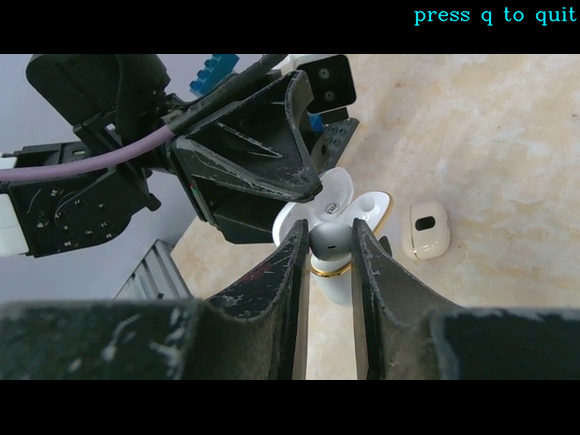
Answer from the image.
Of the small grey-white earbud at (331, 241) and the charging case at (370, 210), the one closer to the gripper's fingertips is the small grey-white earbud.
